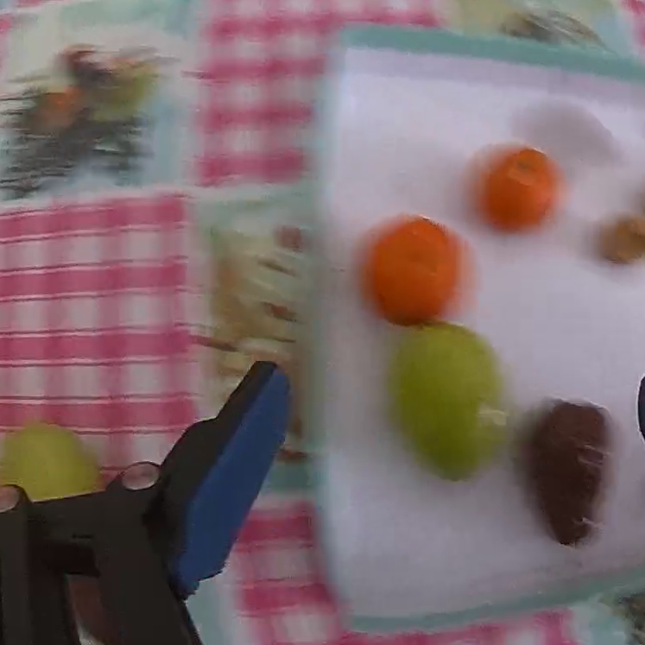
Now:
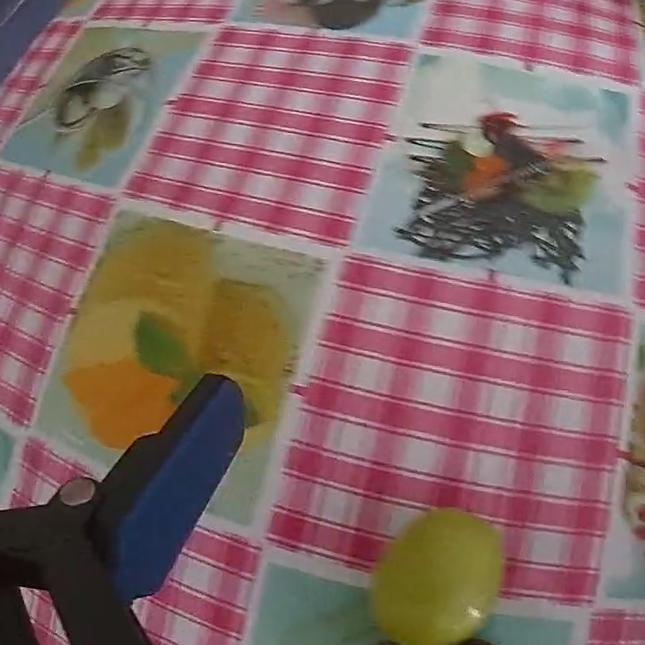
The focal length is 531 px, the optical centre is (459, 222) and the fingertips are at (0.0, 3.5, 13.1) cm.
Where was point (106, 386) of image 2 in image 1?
out of view
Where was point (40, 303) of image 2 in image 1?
out of view
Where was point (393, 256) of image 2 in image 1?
out of view
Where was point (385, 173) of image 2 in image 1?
out of view
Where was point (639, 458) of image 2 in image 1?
[221, 341]
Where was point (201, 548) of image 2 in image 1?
out of view
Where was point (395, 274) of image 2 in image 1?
out of view
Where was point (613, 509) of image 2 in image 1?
[199, 399]
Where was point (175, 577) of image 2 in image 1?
out of view
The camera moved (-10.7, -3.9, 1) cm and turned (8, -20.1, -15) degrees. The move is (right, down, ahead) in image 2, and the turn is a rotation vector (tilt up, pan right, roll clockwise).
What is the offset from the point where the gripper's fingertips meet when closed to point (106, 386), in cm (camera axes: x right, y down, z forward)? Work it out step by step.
Match in image 1: out of view, so can't triangulate
Estimated depth ≈ 18.3 cm
Right of the camera ≈ -15.2 cm
Down from the camera ≈ 7.0 cm
From the fingertips = (right, down, depth) − fingertips = (-15.2, 7.0, 18.3) − (0.0, 3.5, 13.1) = (-15.2, 3.5, 5.2) cm
Between the fingers? no
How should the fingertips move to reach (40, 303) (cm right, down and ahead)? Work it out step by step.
Match in image 1: out of view, so can't triangulate
Estimated depth ≈ 19.6 cm
Right of the camera ≈ -20.4 cm
Down from the camera ≈ 3.9 cm
From the fingertips = (right, down, depth) − fingertips = (-20.4, 3.9, 19.6) − (0.0, 3.5, 13.1) = (-20.4, 0.4, 6.5) cm
Between the fingers? no
